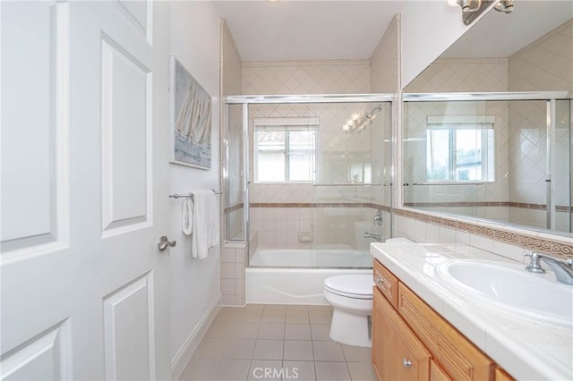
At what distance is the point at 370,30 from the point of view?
2471mm

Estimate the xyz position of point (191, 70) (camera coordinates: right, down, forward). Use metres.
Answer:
(-0.65, -0.82, 1.60)

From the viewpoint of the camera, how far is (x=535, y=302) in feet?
2.55

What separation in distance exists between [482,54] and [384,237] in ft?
5.66

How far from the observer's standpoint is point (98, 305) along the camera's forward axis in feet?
2.20

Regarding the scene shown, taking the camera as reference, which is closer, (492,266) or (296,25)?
(492,266)

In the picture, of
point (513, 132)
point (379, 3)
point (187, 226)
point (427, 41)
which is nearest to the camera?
point (513, 132)

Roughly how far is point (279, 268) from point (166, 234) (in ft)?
4.89

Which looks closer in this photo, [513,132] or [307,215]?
[513,132]

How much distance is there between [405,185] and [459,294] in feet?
5.12

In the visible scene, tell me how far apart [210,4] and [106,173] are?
6.67ft

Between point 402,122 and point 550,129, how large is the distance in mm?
1312

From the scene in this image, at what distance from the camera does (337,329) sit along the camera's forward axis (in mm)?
1736

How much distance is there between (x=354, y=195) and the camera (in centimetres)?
269

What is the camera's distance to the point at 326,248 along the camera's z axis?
2678 millimetres

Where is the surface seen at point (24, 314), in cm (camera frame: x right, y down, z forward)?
(-54, 25, 48)

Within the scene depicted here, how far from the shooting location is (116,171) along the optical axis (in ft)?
2.46

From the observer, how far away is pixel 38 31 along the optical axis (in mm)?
515

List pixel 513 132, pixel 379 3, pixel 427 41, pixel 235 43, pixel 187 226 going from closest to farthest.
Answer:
pixel 513 132
pixel 187 226
pixel 427 41
pixel 379 3
pixel 235 43

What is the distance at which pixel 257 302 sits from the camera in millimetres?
2283

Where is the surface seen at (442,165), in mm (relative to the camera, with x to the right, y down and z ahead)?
(1073, -169, 1605)

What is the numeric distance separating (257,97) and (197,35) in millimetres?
805
